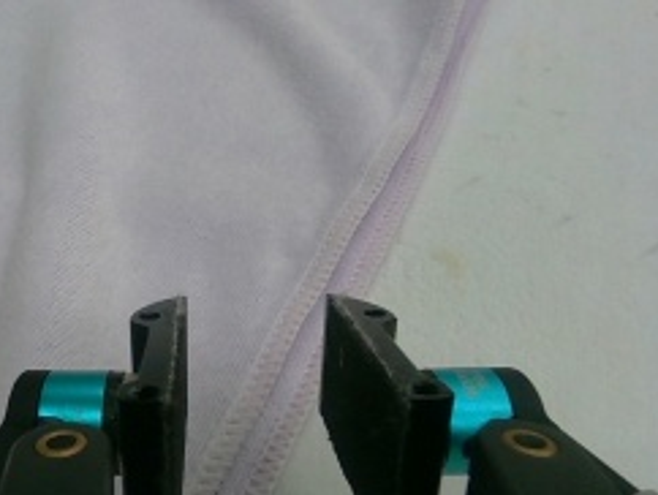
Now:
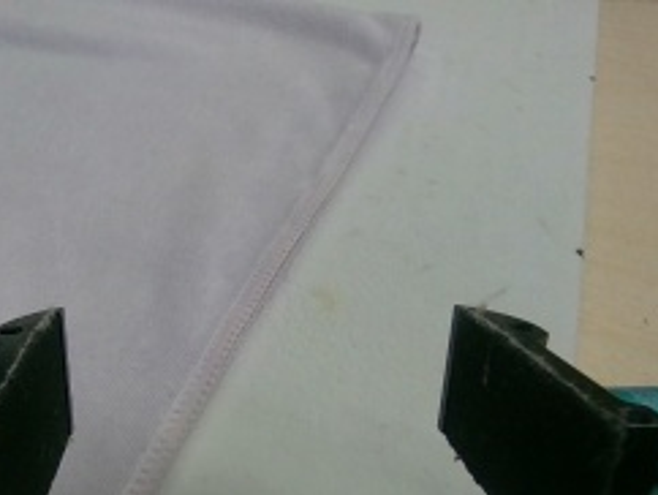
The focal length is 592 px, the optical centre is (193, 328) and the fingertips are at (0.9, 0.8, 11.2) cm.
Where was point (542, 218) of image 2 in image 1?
out of view
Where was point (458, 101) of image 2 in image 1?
[580, 12]
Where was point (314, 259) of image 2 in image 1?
[429, 215]
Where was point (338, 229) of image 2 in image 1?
[454, 178]
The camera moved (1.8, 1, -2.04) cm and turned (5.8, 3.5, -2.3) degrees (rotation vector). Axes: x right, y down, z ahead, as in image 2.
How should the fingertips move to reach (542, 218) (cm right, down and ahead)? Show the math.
In image 1: out of view, so can't triangulate
Depth by eye ≈ 20.6 cm
Right of the camera ≈ 12.3 cm
Down from the camera ≈ -3.8 cm
From the fingertips = (right, down, depth) - fingertips = (12.3, -3.8, 20.6) - (0.9, 0.8, 11.2) = (11.4, -4.6, 9.4) cm
Between the fingers? no
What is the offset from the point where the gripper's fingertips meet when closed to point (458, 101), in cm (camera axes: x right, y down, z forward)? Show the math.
In image 1: (580, 12)
Lens distortion: small
Without the rotation = (580, 12) rotated by (-5.8, -3.5, 2.3) degrees = (525, 109)
Disparity in x = 525 - 458 = 67 px
Pixels from centre = 525 - 193 = 332 px
Depth = (focal length · move right - pixels from centre · move ahead) / disparity = (592 · 1.8 - 332 · (-2.04)) / 67 = (1065.6 - (-677.28)) / 67 = 1742.88 / 67 = 26.0 cm
Right of the camera = (x - centre x) · depth / focal length = (458 - 193) · 26.0 / 592 = 11.6 cm
Down from the camera = (y - centre y) · depth / focal length = (101 - 328) · 26.0 / 592 = -10.0 cm
From the fingertips = (right, down, depth) - fingertips = (11.6, -10.0, 26.0) - (0.9, 0.8, 11.2) = (10.7, -10.8, 14.8) cm
Between the fingers? no
